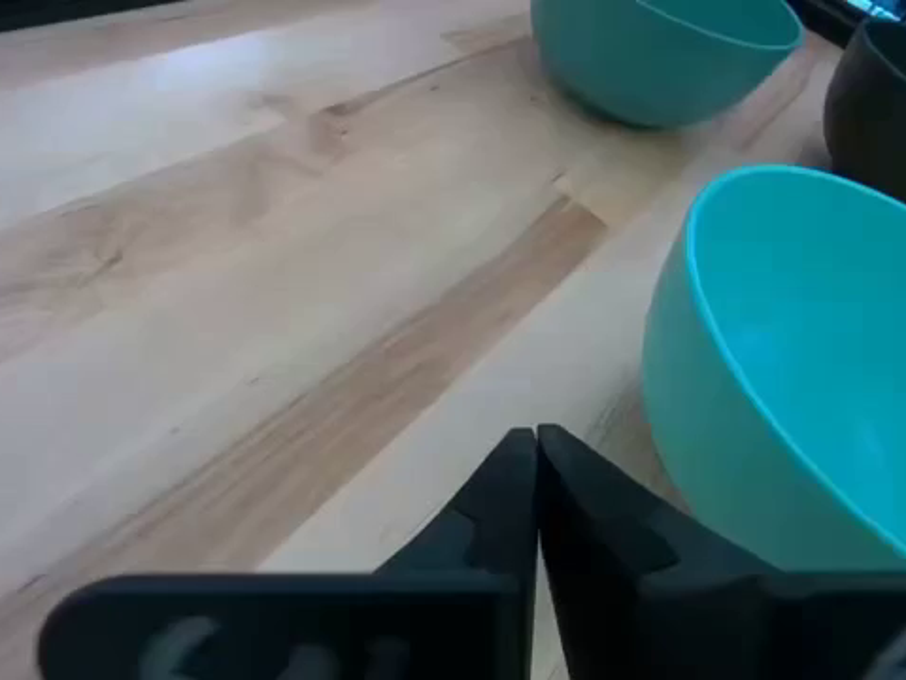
> State whether the teal bowl located at (661, 59) appears to the right or left of the fingertips in the image.
Right
> Looking at the photo, should the gripper move up or down to decrease its distance from the teal bowl located at (661, 59)?
Up
